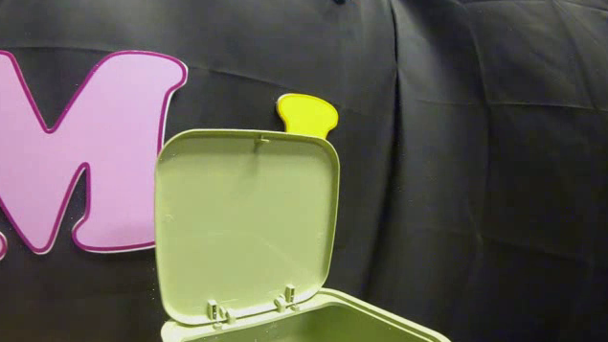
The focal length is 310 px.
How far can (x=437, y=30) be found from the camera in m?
0.872

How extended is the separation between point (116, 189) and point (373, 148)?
0.596 meters

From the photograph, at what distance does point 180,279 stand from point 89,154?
21.0cm

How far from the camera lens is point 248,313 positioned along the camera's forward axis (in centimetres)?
25.2

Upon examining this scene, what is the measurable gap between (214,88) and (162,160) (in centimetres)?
24.1

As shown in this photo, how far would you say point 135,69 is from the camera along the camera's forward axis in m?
0.331

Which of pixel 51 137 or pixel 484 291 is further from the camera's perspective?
pixel 484 291

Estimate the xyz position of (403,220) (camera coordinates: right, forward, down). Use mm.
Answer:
(290, 842, 149)

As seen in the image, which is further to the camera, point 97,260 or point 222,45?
point 222,45

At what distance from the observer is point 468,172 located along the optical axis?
0.795m

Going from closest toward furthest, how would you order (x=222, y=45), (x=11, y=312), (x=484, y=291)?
(x=11, y=312)
(x=222, y=45)
(x=484, y=291)

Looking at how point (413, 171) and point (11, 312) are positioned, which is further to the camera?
point (413, 171)

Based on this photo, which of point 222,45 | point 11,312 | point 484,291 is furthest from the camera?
point 484,291

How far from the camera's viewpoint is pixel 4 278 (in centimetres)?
21.3

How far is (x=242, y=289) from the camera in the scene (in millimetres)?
262

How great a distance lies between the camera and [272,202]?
295mm

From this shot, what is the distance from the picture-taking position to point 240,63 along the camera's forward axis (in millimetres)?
458

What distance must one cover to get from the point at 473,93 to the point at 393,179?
0.411m

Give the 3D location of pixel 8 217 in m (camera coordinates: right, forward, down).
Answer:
(-0.331, 0.223, 0.042)

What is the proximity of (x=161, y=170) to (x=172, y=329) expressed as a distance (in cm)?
15.4

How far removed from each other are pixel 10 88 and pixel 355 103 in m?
0.639

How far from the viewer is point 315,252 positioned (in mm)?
324

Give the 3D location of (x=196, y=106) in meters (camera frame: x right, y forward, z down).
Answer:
(-0.146, 0.409, -0.108)
